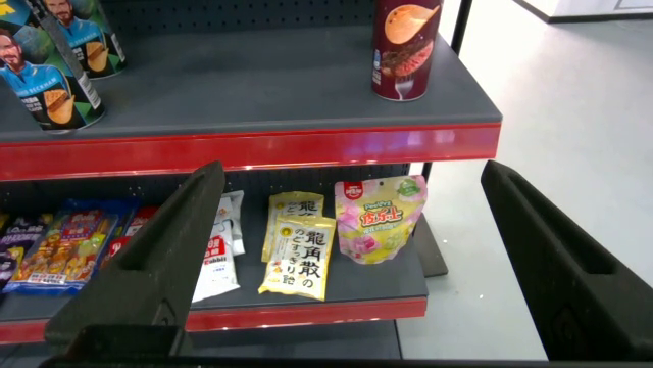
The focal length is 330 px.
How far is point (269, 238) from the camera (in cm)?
76.6
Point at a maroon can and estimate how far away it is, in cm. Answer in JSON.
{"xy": [406, 21], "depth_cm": 32.5}
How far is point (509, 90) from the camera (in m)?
2.242
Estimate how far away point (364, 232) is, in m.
0.679
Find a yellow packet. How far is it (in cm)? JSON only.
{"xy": [298, 265], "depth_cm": 70.9}
